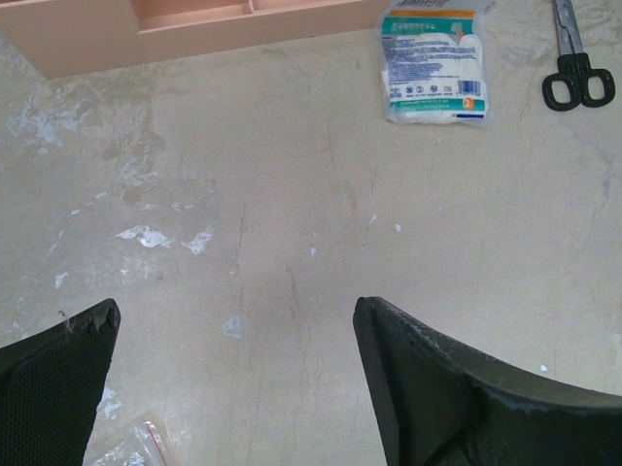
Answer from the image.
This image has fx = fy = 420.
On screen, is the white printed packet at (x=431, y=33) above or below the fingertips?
In the image, the white printed packet at (x=431, y=33) is above the fingertips.
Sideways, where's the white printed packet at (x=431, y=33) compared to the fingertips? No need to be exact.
I'd say 14 centimeters right.
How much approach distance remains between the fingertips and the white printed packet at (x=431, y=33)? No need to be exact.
27 centimeters.
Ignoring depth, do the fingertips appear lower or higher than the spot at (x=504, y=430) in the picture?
The fingertips are higher in the picture.
